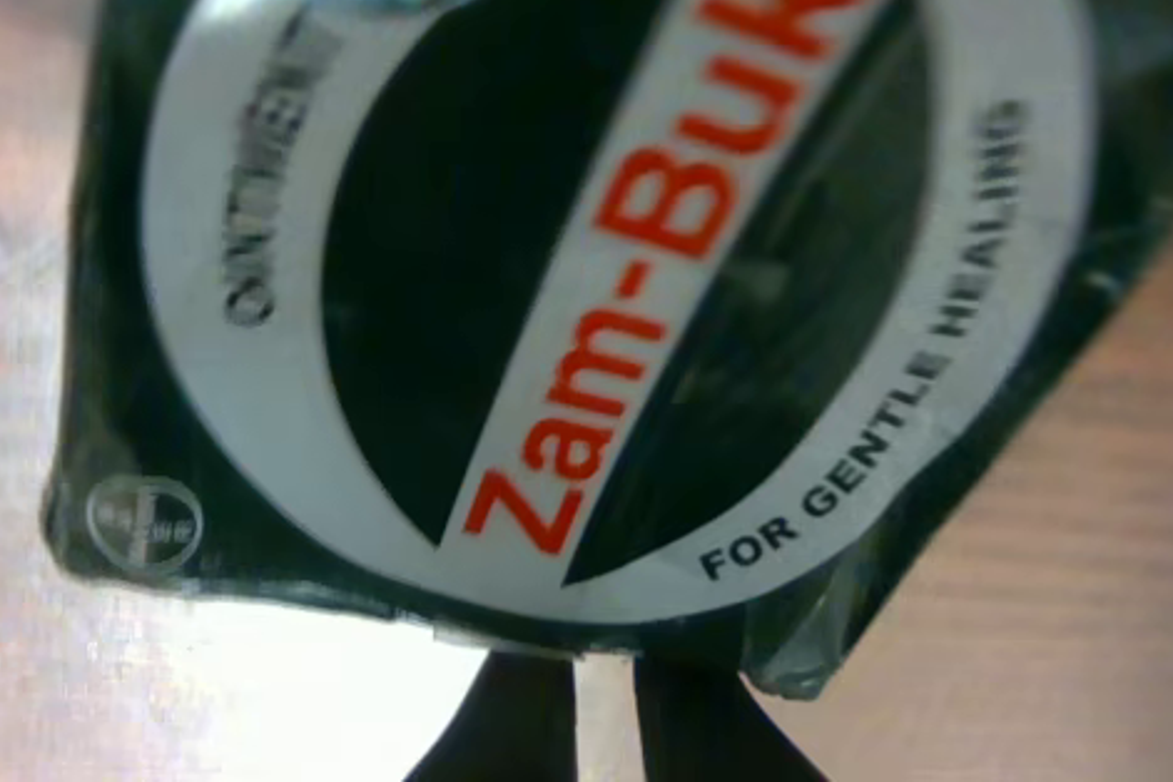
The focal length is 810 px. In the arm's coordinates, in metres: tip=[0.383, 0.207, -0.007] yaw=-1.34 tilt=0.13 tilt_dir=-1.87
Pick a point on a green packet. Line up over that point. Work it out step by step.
Green packet: at (633, 200)
Spot straight below the gripper: (568, 606)
Error right in the image: about 0.002 m
Error up in the image: about 0.058 m
Image right, in the arm's axes = (cos(yaw), sin(yaw)) = (cos(-1.34), sin(-1.34)) = (0.229, -0.973)
Image up, in the arm's axes = (-sin(yaw), cos(yaw)) = (0.973, 0.229)
Move = error right * image right + error up * image up = 0.002 * (0.229, -0.973) + 0.058 * (0.973, 0.229) = (0.057, 0.011) m
New position = tip + move = (0.383, 0.207) + (0.057, 0.011) = (0.440, 0.218) m
Distance to move = sqrt(0.057^2 + 0.011^2) = 0.058 m
Lined up before moving (within 0.02 m)? 0.058 >= 0.02, so no
